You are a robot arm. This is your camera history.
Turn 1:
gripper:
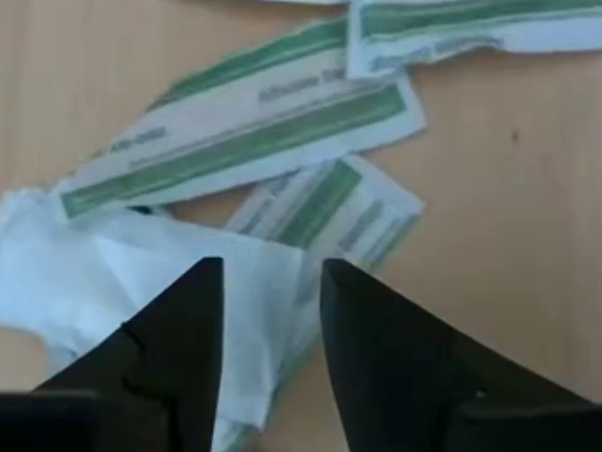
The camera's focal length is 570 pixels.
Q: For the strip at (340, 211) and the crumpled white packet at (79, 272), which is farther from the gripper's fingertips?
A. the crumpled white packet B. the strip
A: A
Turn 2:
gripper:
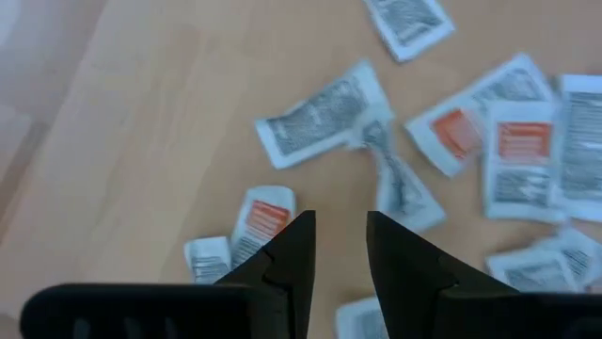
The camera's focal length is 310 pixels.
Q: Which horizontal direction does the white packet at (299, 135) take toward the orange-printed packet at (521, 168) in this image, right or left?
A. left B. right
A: B
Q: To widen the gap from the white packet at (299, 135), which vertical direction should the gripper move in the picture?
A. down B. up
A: A
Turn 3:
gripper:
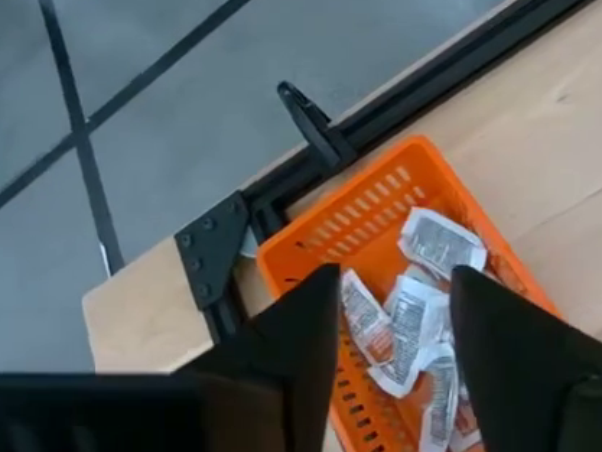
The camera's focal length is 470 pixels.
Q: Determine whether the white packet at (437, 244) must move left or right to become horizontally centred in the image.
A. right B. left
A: B
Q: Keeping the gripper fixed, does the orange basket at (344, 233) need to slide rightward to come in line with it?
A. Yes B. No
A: A
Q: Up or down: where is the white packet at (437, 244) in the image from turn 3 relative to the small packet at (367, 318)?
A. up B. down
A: A
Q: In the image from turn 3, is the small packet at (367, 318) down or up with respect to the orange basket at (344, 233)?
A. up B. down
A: B
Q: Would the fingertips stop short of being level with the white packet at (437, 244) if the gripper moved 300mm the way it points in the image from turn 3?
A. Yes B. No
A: B
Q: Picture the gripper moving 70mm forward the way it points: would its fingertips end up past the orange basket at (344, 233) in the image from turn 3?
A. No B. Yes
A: A
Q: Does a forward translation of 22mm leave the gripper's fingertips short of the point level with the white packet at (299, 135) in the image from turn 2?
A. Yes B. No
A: A
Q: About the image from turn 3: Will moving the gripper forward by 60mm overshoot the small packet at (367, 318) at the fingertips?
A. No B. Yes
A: A
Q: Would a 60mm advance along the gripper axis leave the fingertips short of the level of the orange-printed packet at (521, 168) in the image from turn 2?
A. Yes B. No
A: B
